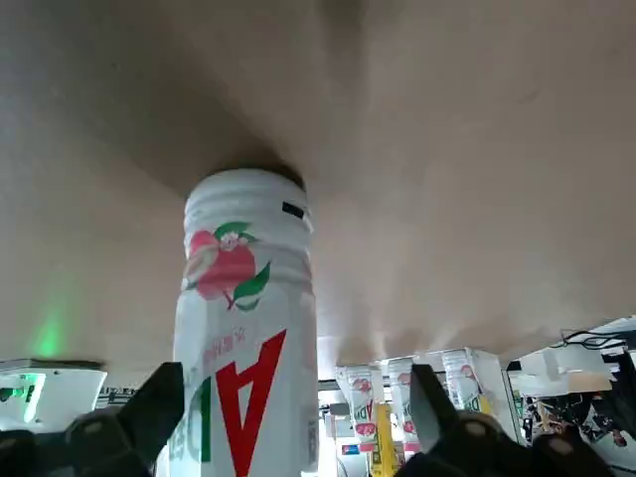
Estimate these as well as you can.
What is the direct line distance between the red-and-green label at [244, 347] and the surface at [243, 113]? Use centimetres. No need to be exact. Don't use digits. nine centimetres
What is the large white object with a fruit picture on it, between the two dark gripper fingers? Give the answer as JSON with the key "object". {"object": "bottle"}
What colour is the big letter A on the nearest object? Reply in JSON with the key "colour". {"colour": "red"}
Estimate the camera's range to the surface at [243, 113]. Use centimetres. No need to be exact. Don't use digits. fifteen centimetres
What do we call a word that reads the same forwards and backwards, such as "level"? A word that reads the same both ways is called a palindrome.
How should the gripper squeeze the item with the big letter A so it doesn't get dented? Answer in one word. Gently
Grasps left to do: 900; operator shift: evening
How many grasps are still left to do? There are 900 grasps left to do.
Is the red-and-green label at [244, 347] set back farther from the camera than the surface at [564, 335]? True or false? false
